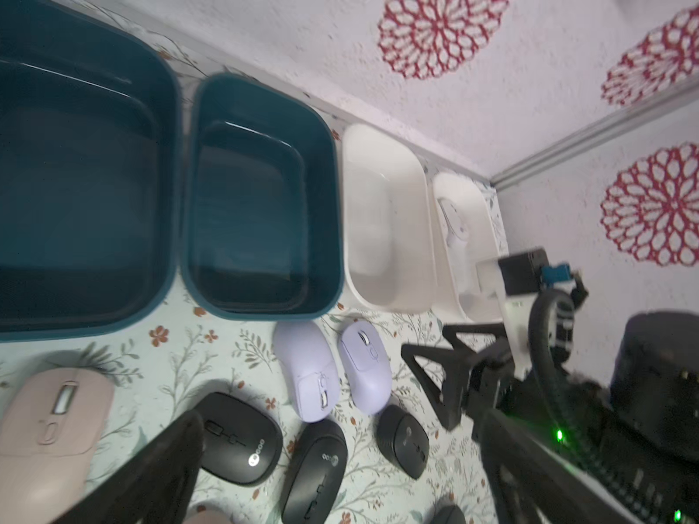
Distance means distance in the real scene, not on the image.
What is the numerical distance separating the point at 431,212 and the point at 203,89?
34.1 centimetres

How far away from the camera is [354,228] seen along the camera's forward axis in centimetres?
43.8

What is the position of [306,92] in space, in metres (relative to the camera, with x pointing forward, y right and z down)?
(0.468, -0.071, -0.255)

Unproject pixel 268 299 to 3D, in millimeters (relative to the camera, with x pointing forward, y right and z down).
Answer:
(342, -96, 41)

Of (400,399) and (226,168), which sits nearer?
(226,168)

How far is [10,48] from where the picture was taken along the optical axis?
248mm

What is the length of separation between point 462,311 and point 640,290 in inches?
16.66

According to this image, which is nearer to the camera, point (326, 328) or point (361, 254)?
point (326, 328)

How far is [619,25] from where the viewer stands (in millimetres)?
424

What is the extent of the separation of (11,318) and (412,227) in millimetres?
450

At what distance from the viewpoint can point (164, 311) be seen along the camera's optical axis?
279 millimetres

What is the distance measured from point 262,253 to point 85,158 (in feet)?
0.61

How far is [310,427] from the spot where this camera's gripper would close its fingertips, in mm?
261

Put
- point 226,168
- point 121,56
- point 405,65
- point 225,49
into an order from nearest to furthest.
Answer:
1. point 121,56
2. point 226,168
3. point 225,49
4. point 405,65

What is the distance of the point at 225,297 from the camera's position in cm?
31.5

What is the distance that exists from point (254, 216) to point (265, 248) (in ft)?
0.13

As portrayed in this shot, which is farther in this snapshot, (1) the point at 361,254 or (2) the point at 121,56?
(1) the point at 361,254

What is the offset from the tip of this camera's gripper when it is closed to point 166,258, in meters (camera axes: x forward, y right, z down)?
(0.148, -0.153, -0.052)

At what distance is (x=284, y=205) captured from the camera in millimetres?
384

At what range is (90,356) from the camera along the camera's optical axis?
240 mm

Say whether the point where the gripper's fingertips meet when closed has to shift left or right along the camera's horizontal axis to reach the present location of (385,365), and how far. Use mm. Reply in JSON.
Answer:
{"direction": "right", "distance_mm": 46}

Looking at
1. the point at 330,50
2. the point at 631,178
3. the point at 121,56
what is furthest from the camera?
the point at 631,178

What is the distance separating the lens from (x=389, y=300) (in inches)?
17.14

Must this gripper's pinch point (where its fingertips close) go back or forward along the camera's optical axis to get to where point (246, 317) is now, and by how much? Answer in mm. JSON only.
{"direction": "forward", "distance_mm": 164}

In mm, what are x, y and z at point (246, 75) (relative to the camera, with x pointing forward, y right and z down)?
(400, -142, -241)

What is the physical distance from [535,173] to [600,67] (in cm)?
25.3

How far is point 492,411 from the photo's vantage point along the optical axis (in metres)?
0.09
